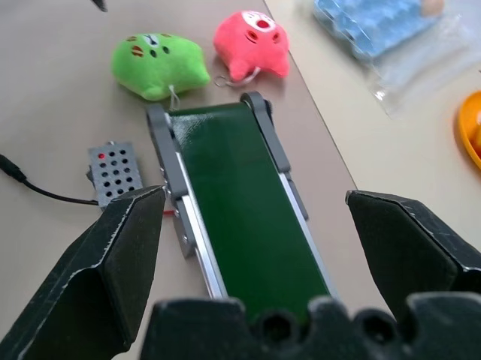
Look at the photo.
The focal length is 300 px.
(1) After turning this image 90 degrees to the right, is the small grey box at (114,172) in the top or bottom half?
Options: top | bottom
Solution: top
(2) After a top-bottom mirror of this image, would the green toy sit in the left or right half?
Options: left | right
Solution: left
